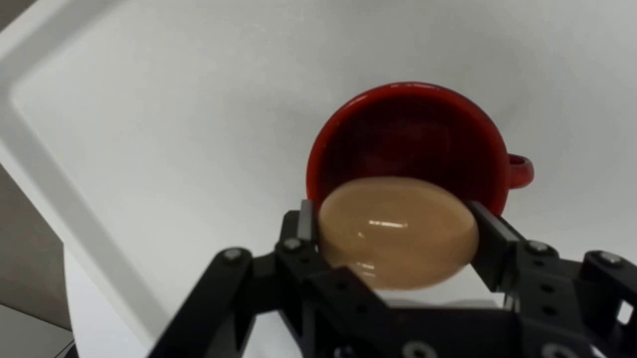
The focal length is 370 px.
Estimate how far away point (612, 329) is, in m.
0.12
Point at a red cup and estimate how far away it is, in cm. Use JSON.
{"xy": [408, 134], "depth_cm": 21.9}
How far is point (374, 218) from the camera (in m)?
0.14
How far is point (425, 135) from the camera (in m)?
0.21
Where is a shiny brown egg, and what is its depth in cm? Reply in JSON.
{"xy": [398, 238], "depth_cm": 13.7}
